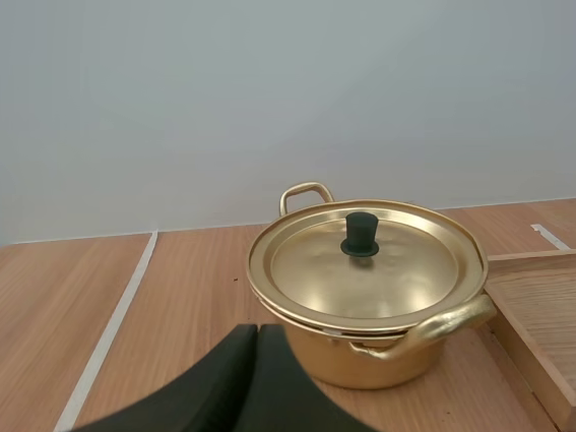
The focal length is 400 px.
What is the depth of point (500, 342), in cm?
30.1
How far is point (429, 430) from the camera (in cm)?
24.2
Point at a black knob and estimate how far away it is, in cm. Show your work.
Position in the image: (361, 234)
Edge pixels: (359, 211), (359, 256)
Apparent size = 256 - 211 = 45 px
Real size: about 3.1 cm
Depth = focal length * real size / apparent size = 400 * 3.1 / 45 = 27.6 cm
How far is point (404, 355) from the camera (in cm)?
21.7
